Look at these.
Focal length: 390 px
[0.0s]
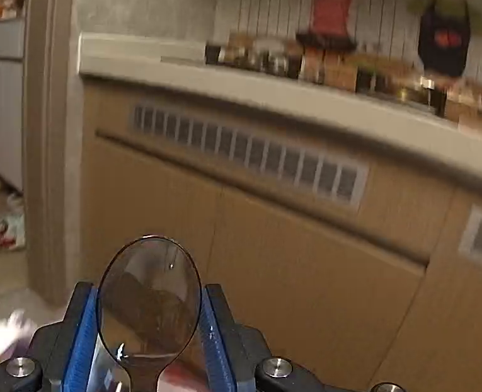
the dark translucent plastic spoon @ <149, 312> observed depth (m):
0.113
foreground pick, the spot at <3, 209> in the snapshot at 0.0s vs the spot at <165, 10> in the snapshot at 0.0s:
spot at <165, 10> in the snapshot at 0.0s
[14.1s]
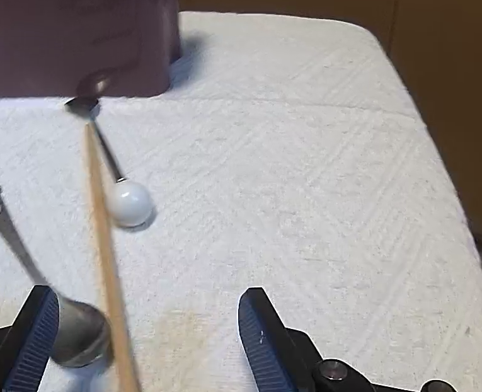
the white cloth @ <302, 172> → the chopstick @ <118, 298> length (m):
0.116
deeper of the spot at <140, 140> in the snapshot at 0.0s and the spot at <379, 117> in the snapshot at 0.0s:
spot at <140, 140> in the snapshot at 0.0s
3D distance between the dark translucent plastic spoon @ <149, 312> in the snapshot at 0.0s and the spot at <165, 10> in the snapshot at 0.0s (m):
1.256
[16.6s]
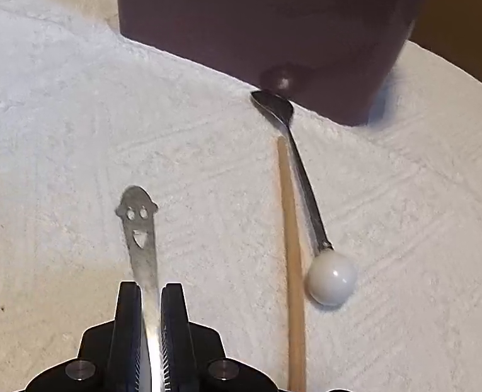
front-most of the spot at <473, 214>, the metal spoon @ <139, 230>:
metal spoon @ <139, 230>
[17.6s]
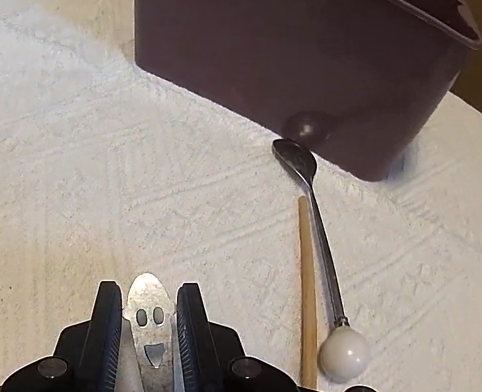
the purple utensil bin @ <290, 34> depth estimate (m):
0.179
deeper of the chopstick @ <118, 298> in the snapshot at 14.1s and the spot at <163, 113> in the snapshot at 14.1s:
spot at <163, 113> in the snapshot at 14.1s
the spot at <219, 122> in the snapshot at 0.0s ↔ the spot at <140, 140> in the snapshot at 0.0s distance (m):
0.246
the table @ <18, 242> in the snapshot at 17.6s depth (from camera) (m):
0.151
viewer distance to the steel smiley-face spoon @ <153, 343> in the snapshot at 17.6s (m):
0.130
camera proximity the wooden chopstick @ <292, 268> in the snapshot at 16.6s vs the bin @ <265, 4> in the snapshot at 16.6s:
wooden chopstick
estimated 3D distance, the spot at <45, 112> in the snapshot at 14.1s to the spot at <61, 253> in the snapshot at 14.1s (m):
0.128
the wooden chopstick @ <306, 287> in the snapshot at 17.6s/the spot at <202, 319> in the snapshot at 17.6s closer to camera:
spot at <202, 319> in the snapshot at 17.6s
